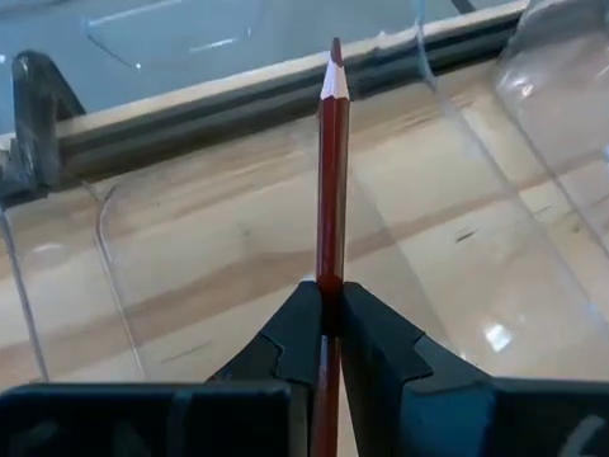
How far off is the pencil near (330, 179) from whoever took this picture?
Roughly 101 mm.
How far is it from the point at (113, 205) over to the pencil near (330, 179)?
Roughly 166 mm.
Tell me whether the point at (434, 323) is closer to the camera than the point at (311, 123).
Yes.
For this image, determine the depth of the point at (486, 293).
Roughly 233 mm.
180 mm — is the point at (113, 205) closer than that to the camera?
No.
